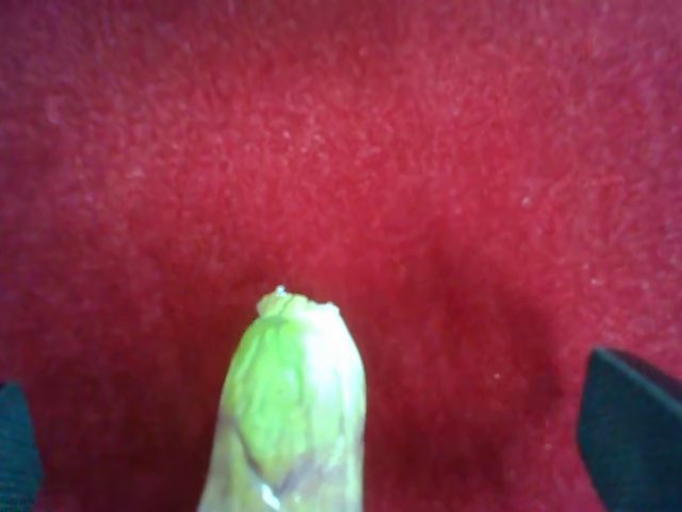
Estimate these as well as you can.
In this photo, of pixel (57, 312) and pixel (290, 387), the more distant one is pixel (57, 312).
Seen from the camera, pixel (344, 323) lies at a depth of 5.3 inches.
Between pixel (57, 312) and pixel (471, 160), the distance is 3.5 inches.
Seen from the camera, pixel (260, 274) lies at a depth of 5.2 inches.
